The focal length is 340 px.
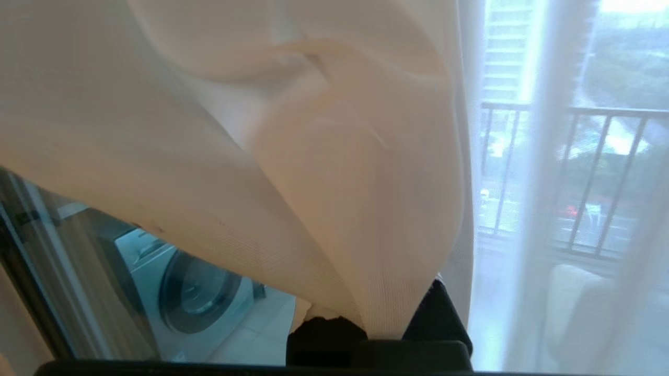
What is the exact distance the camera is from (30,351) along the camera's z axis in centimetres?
89.1

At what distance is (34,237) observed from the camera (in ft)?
2.58

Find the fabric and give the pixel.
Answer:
(313, 156)
